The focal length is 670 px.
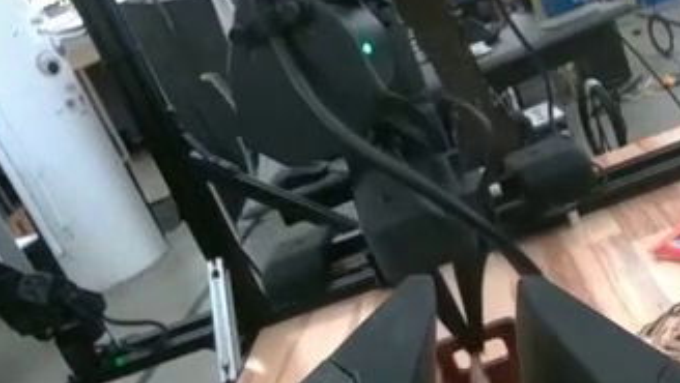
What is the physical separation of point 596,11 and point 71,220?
3577mm

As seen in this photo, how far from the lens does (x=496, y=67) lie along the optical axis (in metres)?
1.144

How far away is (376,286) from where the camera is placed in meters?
0.828

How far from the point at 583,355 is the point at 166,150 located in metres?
0.767

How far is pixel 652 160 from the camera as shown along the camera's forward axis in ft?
2.558

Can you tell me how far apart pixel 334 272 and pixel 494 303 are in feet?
1.110

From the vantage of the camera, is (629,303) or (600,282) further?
(600,282)

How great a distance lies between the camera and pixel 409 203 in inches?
12.29

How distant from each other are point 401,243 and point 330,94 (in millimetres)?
85

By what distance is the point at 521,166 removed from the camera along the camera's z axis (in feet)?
1.181

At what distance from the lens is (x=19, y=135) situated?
3.906m

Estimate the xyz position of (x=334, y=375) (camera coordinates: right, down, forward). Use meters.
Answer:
(0.000, 0.020, 0.073)

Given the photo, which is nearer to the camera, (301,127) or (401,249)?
(301,127)

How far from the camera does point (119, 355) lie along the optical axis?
92.5cm

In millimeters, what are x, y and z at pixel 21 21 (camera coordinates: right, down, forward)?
(-1730, -935, 3864)

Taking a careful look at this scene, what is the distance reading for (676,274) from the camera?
0.575 m

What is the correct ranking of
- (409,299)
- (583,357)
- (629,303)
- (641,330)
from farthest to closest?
(629,303) > (641,330) > (409,299) > (583,357)

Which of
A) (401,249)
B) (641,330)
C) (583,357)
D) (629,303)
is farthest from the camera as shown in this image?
(629,303)

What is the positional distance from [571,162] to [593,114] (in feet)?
4.544

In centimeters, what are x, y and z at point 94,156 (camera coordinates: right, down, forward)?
(-142.0, -20.8, 409.9)

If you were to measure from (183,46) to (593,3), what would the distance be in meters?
3.030

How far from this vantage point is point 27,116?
3915 mm
